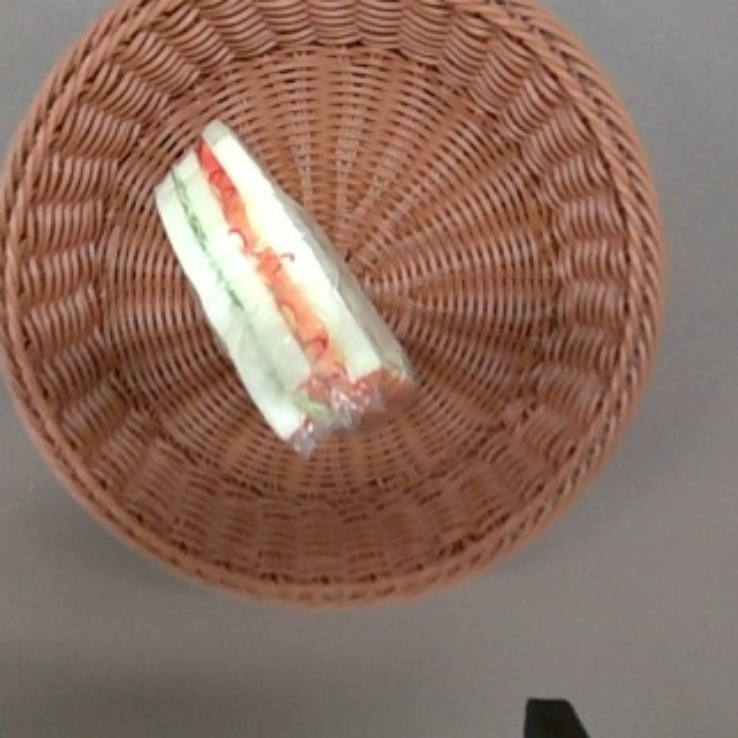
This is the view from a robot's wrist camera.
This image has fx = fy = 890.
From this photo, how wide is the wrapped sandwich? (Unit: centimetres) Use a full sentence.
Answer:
The physical width of the wrapped sandwich comes out to 5.5 centimeters.
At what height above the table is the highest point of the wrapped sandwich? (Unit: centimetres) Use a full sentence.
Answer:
Measured up from the table, the highest point of the wrapped sandwich is at 13.2 centimeters.
